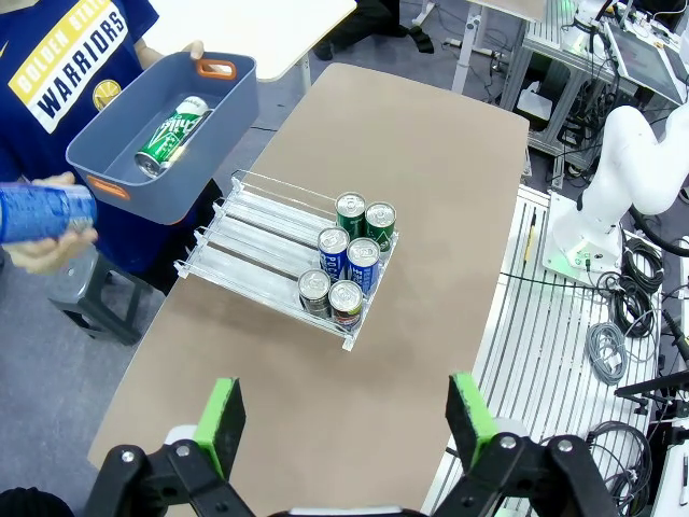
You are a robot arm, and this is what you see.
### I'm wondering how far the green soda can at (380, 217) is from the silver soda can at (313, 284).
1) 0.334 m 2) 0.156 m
2)

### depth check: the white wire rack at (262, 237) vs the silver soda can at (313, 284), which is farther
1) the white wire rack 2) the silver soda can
1)

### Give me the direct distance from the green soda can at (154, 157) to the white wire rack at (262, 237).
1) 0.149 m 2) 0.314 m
2)

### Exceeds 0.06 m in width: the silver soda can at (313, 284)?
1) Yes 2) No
2)

